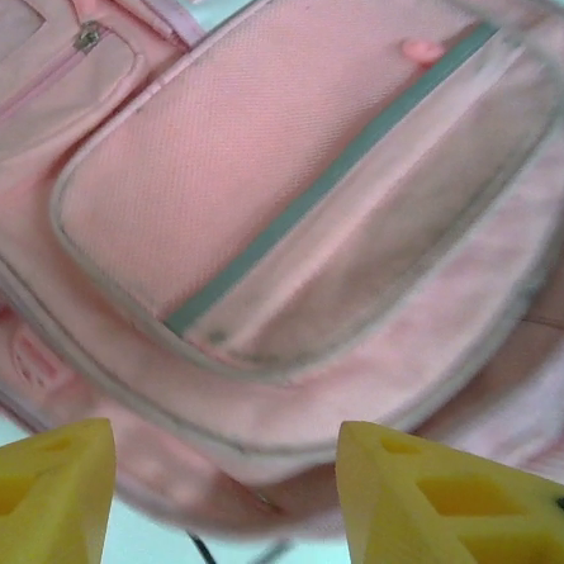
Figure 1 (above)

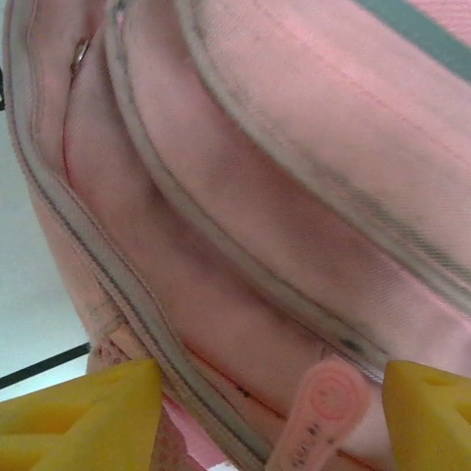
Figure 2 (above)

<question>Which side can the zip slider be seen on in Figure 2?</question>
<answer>Right</answer>
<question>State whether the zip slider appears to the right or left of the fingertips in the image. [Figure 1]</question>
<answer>Left</answer>
